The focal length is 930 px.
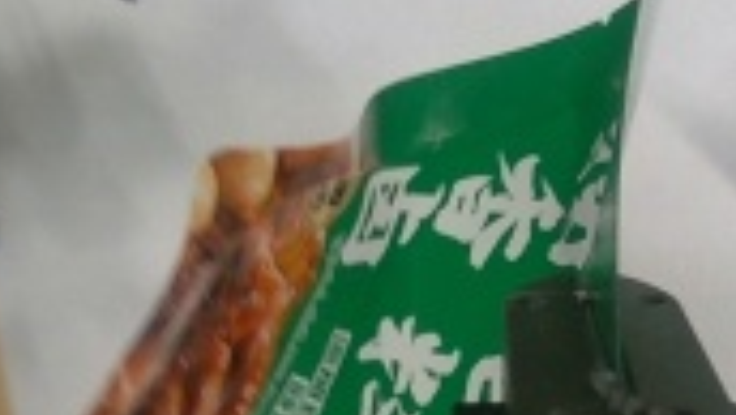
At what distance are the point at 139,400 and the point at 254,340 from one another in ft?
0.114

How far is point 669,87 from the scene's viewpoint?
286 millimetres

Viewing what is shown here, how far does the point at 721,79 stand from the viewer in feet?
0.929

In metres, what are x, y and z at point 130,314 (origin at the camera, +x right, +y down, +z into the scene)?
(-0.069, 0.032, 0.287)

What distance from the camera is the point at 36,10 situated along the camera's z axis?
0.405m

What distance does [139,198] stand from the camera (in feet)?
1.045

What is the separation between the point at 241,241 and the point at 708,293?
13.2cm

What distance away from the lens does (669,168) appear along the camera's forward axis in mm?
266

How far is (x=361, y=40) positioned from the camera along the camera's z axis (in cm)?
34.1

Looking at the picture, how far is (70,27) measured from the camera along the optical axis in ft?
1.286

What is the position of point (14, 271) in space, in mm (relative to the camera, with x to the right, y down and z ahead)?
(-110, 21, 313)

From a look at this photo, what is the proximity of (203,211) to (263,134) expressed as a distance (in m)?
0.041

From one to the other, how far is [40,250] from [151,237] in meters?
0.038

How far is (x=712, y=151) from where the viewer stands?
10.47 inches

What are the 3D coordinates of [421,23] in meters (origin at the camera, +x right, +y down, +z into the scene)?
(0.020, -0.065, 0.338)

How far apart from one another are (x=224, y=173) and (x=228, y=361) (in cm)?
6.9

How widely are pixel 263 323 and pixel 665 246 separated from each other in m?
0.111

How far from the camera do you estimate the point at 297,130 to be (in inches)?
12.56
